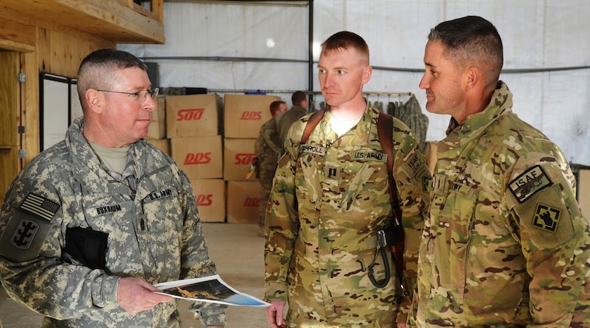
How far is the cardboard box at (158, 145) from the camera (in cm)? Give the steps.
Edges: (147, 139), (169, 154)
True span ≈ 40.8 cm
Apparent span = sqrt((169 - 147)^2 + (154 - 139)^2) = 27 px
Focal length ≈ 560 px
Depth = focal length * true span / apparent span = 560 * 40.8 / 27 = 846.2 cm
